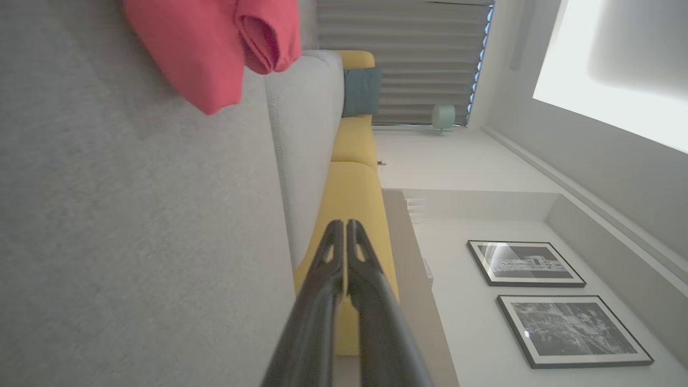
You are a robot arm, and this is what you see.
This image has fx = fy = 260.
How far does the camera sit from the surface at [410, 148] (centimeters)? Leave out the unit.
291.8

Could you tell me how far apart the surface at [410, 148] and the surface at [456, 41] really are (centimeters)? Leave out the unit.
155.5

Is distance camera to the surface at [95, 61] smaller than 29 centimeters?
Yes

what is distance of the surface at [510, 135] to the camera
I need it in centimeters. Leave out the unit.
312.9

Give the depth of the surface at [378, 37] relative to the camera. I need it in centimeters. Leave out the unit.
319.3

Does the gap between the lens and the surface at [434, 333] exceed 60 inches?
No

